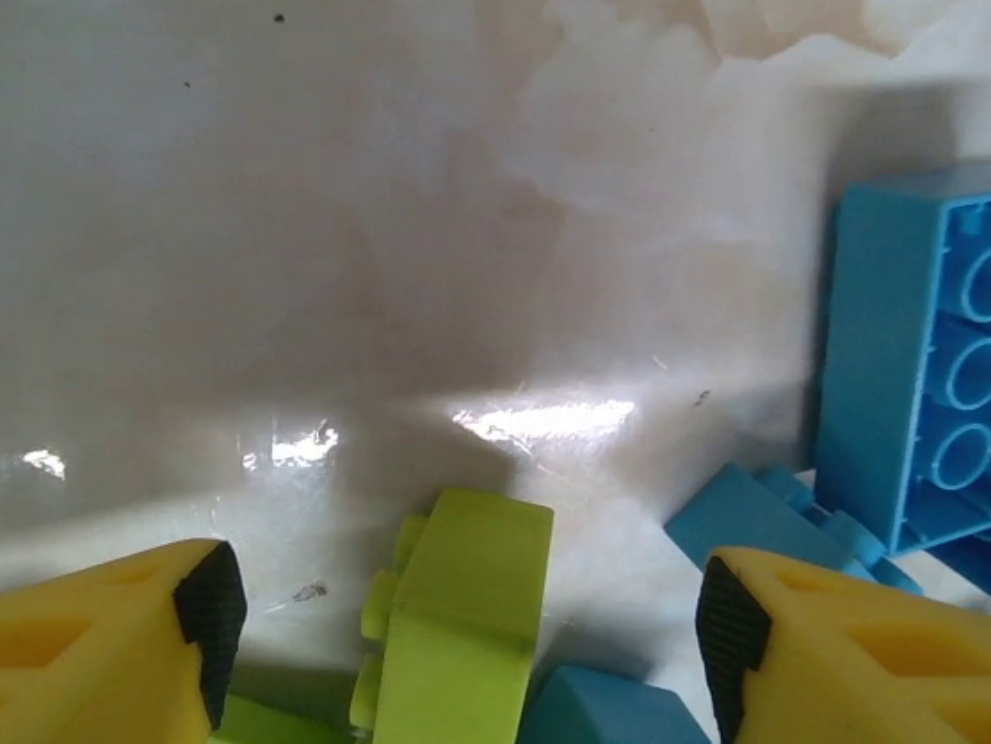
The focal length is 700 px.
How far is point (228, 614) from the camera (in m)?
0.090
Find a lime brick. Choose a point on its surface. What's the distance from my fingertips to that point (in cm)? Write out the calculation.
Where the fingertips would meet: at (469, 578), depth ≈ 9.4 cm
Lime brick: at (475, 550), depth ≈ 10.3 cm
Ahead = object depth - fingertip depth = 10.3 - 9.4 = 0.9 cm
Right of the fingertips ≈ 0.1 cm
Down from the fingertips ≈ -0.1 cm
Total distance = √(ahead² + right² + down²) = √(0.9² + 0.1² + (-0.1)²) = 0.9 cm
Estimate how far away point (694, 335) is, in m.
0.124
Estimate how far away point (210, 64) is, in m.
0.089
